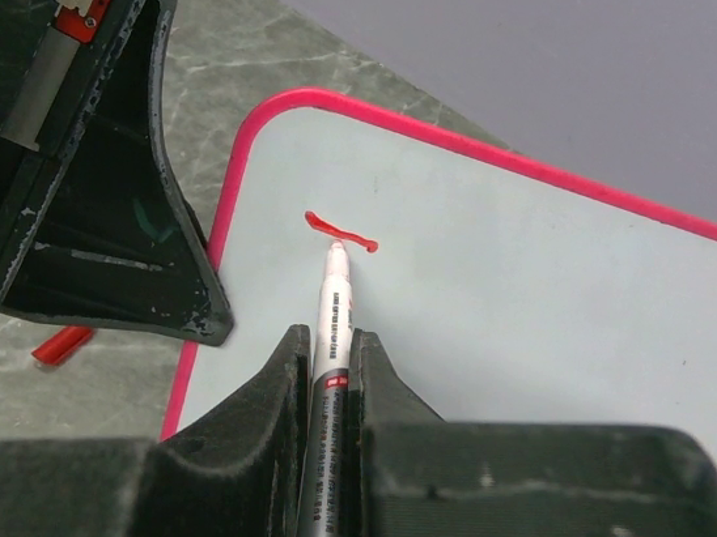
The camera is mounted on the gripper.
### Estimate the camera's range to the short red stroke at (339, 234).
0.208 meters.

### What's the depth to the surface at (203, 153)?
0.480 meters.

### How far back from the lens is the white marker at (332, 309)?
0.158 meters.

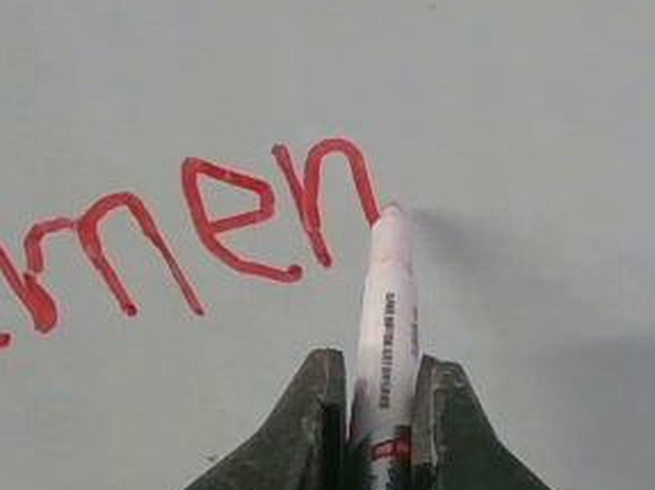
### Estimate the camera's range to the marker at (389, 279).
0.179 meters.

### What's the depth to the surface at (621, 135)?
0.213 meters.

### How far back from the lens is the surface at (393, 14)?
0.200 meters.

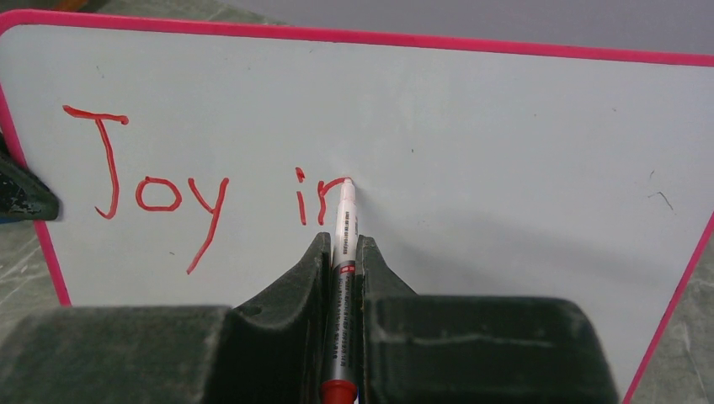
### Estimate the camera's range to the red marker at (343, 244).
0.144 meters.

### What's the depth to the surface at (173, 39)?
0.166 meters.

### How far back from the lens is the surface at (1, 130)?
0.177 meters.

